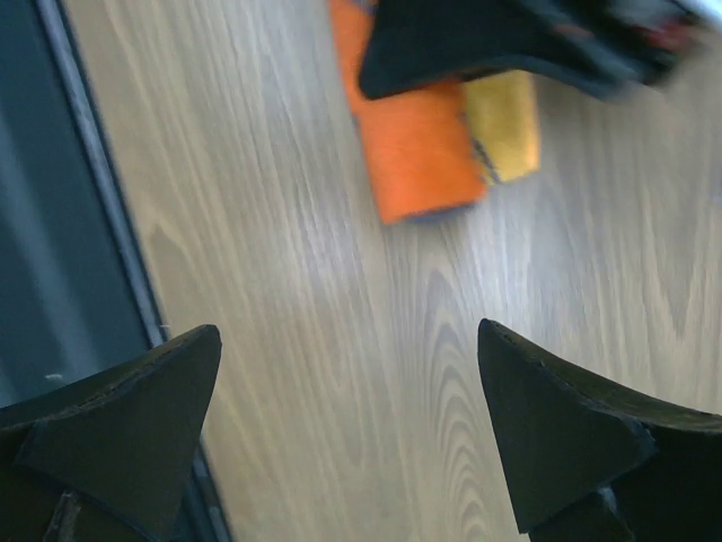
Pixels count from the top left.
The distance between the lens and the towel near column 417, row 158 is 20.3 cm.
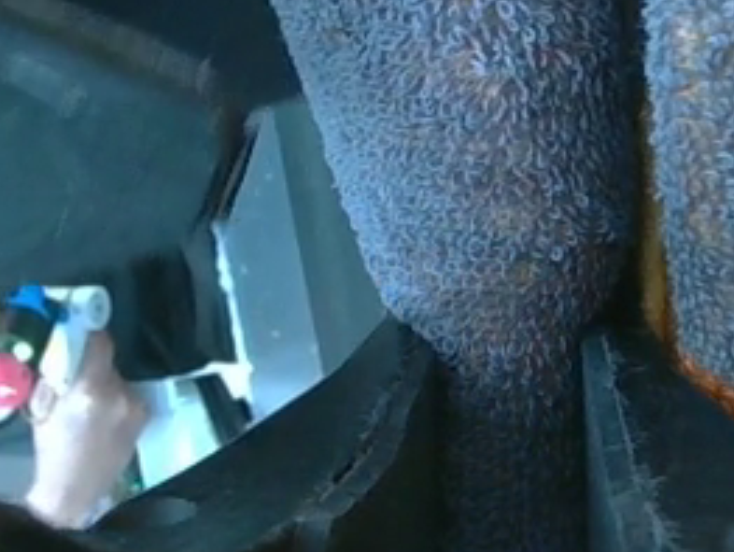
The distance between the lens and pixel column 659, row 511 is 7.4 cm.
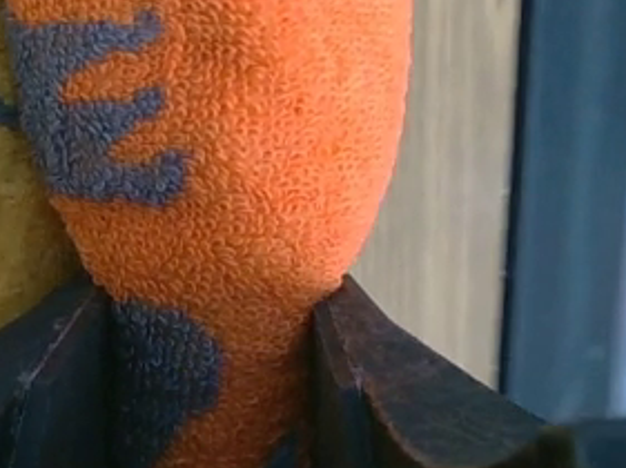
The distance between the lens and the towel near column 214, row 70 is 10.6 cm.
